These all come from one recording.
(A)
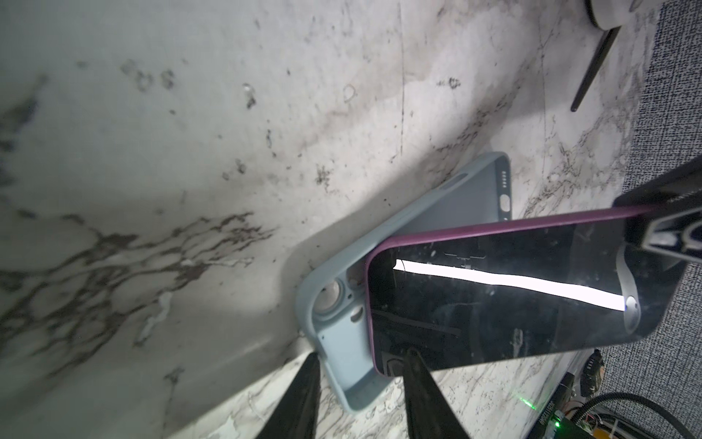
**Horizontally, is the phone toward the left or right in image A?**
right

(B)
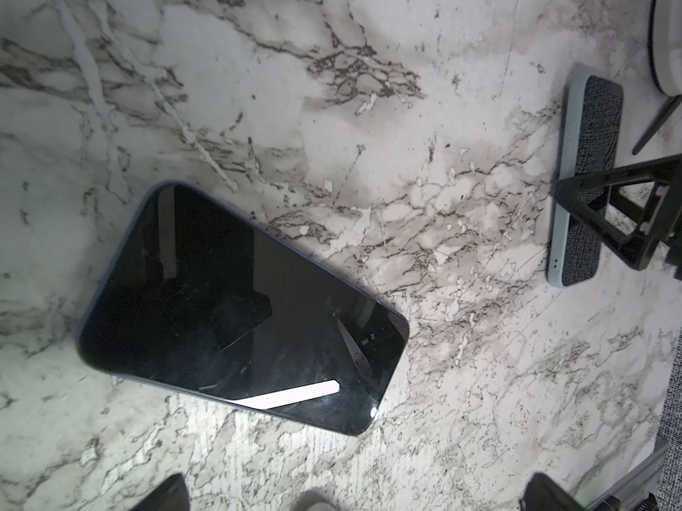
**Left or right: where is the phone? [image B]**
left

